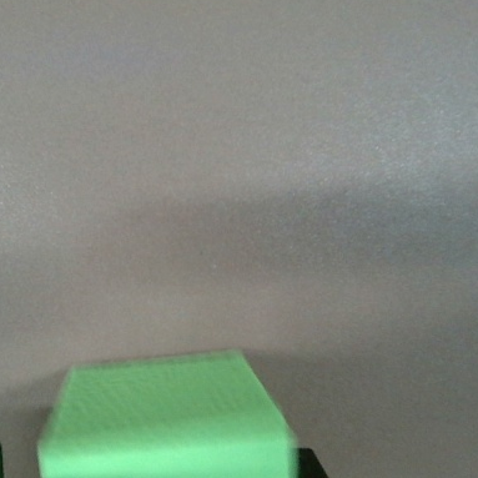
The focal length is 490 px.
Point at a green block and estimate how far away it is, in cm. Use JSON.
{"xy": [167, 467], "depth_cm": 11.9}
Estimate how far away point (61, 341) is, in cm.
17.1
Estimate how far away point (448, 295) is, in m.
0.178
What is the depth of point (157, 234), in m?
0.168
